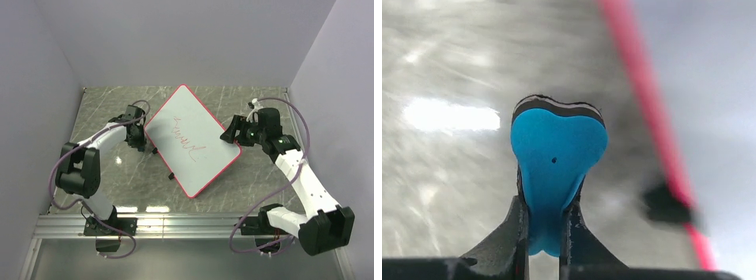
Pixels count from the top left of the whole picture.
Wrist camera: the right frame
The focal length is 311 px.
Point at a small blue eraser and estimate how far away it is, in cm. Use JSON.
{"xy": [554, 155], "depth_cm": 11.8}
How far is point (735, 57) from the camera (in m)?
0.155
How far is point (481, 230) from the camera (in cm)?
19.4
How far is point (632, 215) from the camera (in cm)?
19.8
